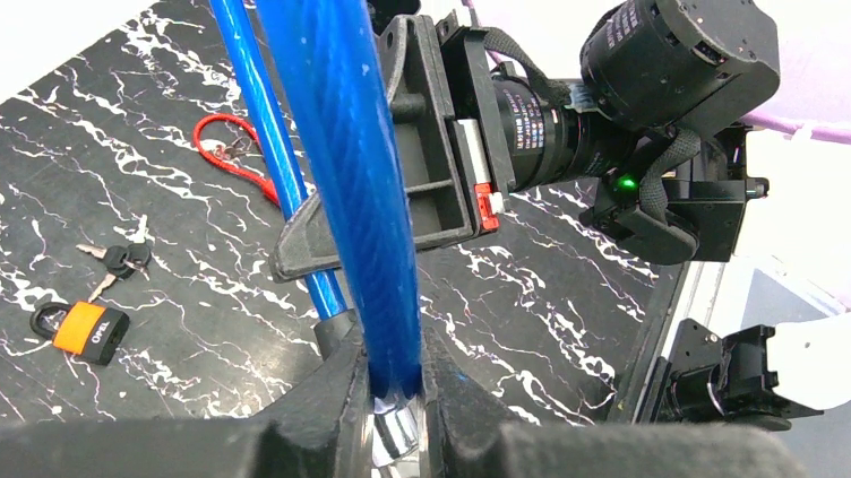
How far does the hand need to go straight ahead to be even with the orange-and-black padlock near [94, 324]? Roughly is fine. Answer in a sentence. Along the tool axis, the orange-and-black padlock near [94, 324] sits beyond the tool tip by 147 millimeters.
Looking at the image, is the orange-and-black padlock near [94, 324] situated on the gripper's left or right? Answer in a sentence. Compared with the jaws, the orange-and-black padlock near [94, 324] is off to the left.
